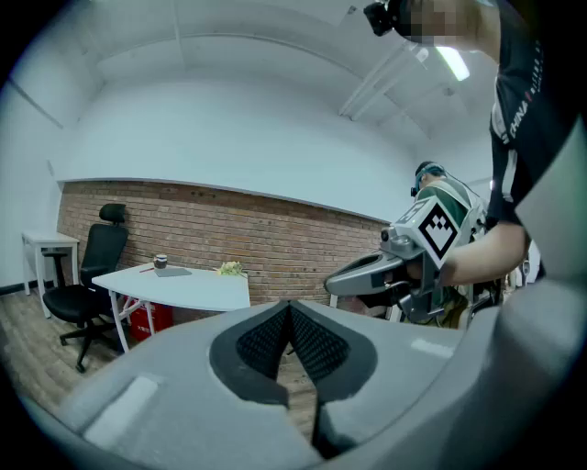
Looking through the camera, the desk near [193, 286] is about 60.7 cm away.
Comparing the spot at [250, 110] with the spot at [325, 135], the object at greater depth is the spot at [325, 135].
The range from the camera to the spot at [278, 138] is 119.4 cm.
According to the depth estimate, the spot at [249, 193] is 114.6 cm from the camera.
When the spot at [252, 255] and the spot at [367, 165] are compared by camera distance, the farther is the spot at [367, 165].
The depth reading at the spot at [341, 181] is 137.0 cm.
